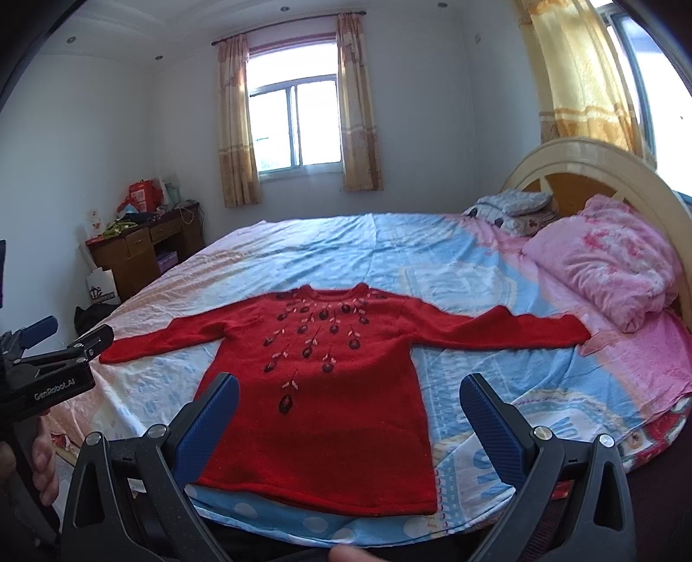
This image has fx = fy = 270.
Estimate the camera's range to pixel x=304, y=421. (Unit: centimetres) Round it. Around 32 centimetres
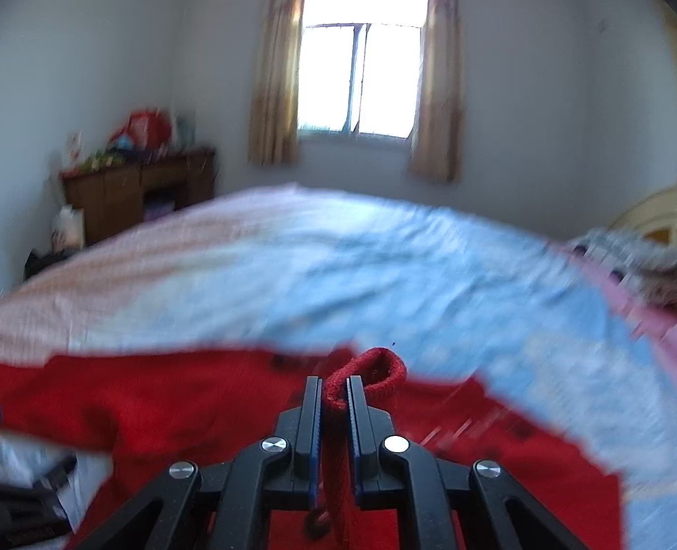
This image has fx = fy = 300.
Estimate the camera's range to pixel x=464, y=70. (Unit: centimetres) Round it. Around 147 centimetres
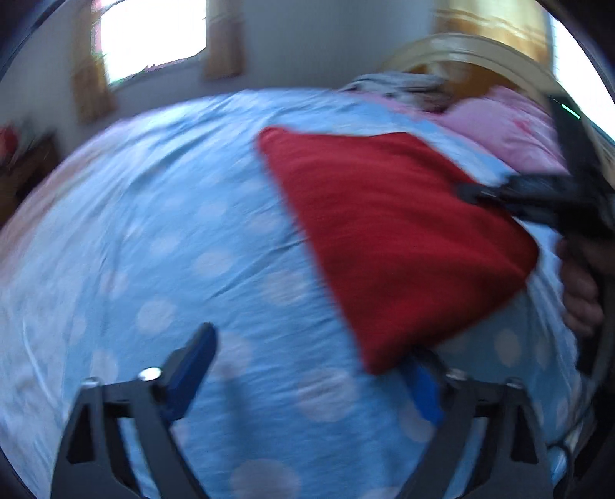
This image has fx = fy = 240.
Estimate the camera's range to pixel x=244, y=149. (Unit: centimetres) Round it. Around 31 centimetres
